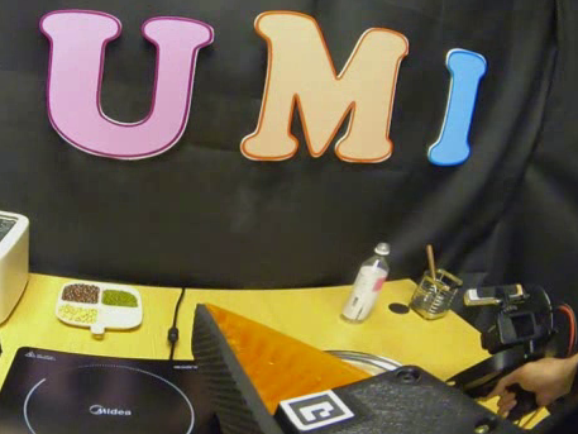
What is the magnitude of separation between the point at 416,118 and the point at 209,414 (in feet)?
2.369

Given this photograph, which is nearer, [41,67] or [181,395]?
[181,395]

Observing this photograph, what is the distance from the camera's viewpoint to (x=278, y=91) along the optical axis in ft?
2.275

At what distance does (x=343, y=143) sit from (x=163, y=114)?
356mm

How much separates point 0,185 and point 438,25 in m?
0.993

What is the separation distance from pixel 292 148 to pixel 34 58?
51.1cm

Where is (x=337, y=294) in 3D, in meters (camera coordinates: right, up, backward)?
(0.128, -0.208, -0.968)

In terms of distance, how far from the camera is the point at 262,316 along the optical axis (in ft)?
2.643

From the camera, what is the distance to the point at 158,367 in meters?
0.517

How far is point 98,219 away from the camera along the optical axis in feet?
2.299

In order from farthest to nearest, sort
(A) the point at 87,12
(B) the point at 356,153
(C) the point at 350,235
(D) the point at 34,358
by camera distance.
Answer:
1. (C) the point at 350,235
2. (B) the point at 356,153
3. (A) the point at 87,12
4. (D) the point at 34,358

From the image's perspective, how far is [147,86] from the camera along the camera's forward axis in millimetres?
625

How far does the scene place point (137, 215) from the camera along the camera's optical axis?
0.722 metres

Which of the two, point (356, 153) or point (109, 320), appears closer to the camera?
point (109, 320)

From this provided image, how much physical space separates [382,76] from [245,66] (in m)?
0.286

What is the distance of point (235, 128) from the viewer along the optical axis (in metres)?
0.706

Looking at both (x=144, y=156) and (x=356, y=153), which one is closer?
(x=144, y=156)

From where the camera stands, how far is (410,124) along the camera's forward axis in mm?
840

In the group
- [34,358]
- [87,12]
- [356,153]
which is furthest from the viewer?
[356,153]

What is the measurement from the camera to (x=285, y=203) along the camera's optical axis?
0.815 metres

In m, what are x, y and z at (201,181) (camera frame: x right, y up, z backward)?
(-0.161, 0.074, -0.731)

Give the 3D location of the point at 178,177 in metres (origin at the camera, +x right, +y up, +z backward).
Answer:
(-0.200, 0.081, -0.713)

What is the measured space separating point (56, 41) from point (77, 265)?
0.502 meters
